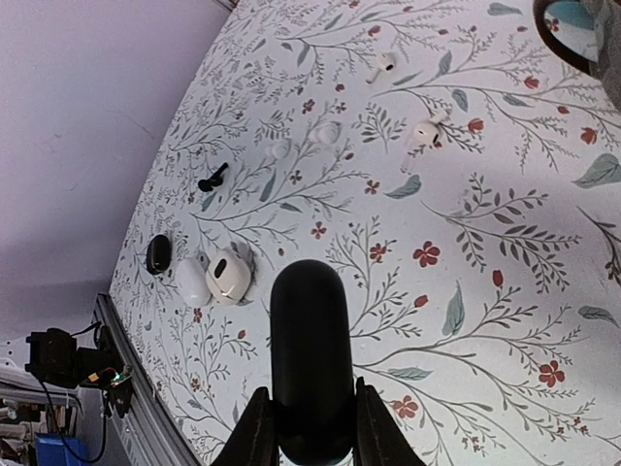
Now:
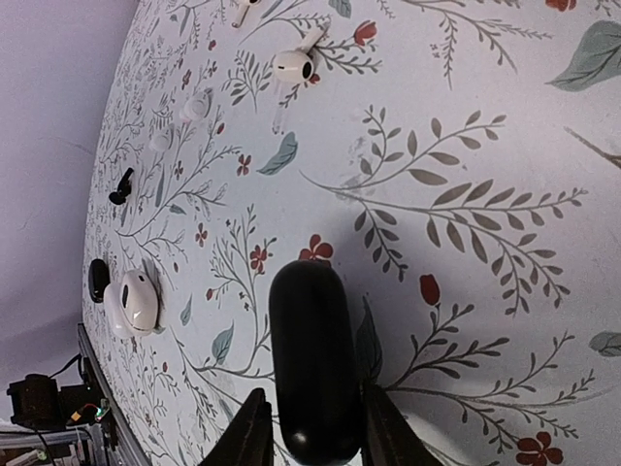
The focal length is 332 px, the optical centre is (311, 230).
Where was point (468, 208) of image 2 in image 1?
[523, 237]
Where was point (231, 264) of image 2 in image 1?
[349, 254]
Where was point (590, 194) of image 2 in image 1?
[583, 239]
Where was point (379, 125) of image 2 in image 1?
[479, 185]
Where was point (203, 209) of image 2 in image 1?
[323, 211]
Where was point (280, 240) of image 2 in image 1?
[400, 241]
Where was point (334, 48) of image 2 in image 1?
[453, 128]
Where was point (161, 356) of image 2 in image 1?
[239, 325]
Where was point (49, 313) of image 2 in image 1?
[75, 276]
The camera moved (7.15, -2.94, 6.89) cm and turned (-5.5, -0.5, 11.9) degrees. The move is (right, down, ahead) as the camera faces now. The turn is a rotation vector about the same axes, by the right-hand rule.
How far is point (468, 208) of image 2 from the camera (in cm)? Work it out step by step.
Same point in image 1: (523, 237)
Lens distortion: too large to triangulate
Depth by eye ≈ 8.9 cm
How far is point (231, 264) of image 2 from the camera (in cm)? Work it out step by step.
Same point in image 1: (349, 254)
Lens distortion: small
With the camera's turn undone = (349, 254) rotated by (5.5, 0.5, -11.9) degrees = (353, 214)
Shift in x = 353 - 231 = 122 px
Pixels from centre = 353 - 311 = 42 px
Depth = (focal length · move right - pixels from centre · move ahead) / shift = (332 · 7.15 - 42 · 6.89) / 122 = (2373.8 - 289.38) / 122 = 2084.42 / 122 = 17.1 cm
